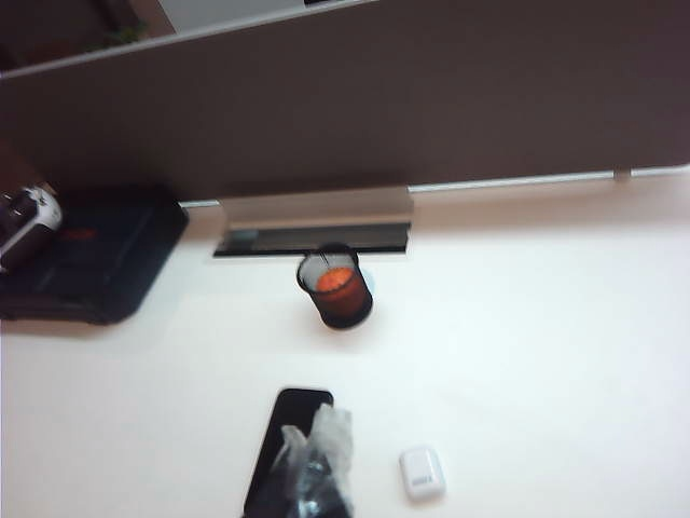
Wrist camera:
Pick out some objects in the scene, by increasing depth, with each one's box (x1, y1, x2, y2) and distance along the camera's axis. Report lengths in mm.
- white black device: [400, 446, 445, 502]; 536 mm
- black smartphone: [244, 388, 333, 513]; 650 mm
- black case: [0, 187, 188, 324]; 870 mm
- white black device: [0, 187, 63, 273]; 890 mm

